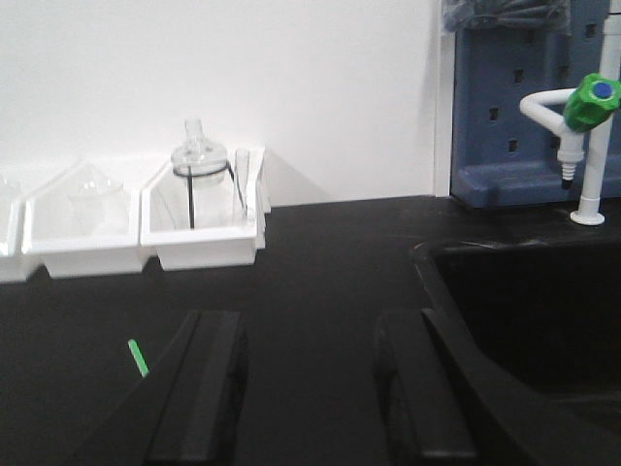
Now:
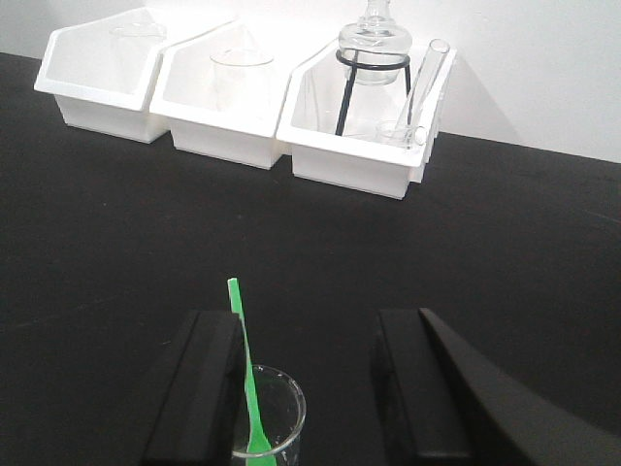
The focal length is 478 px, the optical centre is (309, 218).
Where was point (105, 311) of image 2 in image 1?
[31, 417]
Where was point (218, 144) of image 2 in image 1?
[92, 263]
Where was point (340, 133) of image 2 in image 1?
[192, 227]
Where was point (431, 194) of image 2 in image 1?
[273, 254]
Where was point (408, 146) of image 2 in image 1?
[246, 222]
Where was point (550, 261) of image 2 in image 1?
[362, 275]
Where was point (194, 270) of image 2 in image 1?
[99, 364]
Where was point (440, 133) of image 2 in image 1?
[272, 208]
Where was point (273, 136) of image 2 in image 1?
[138, 244]
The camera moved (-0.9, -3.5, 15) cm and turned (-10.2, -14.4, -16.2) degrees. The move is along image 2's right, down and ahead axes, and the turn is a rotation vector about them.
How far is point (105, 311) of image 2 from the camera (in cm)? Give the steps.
In image 1: (31, 417)
Lens distortion: small
With the camera's turn undone = (31, 417) rotated by (10.2, 14.4, 16.2) degrees = (155, 252)
Shift in y = 252 - 311 = -59 px
Pixels from centre = 252 - 218 = 34 px
Depth = (focal length * move down - pixels from centre * move ahead) / shift = (478 * (-3.5) - 34 * 15) / (-59) = (-1673 - 510) / (-59) = -2183 / (-59) = 37.0 cm
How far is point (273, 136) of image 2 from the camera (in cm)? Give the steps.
In image 1: (138, 244)
Lens distortion: small
With the camera's turn undone = (138, 244) rotated by (10.2, 14.4, 16.2) degrees = (274, 130)
Shift in y = 130 - 136 = -6 px, too small to triangulate
Estimated depth: about 50.8 cm
